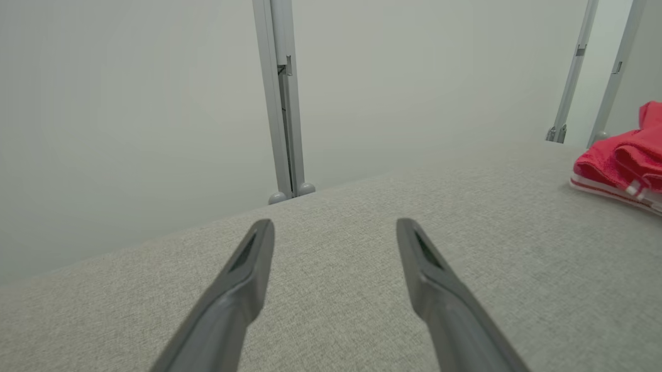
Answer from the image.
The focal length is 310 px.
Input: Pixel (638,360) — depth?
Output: 15.3 cm
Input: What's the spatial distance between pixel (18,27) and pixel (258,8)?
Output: 32.8 cm
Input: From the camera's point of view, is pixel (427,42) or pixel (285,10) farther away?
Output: pixel (427,42)
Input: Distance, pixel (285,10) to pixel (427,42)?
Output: 34.9 cm
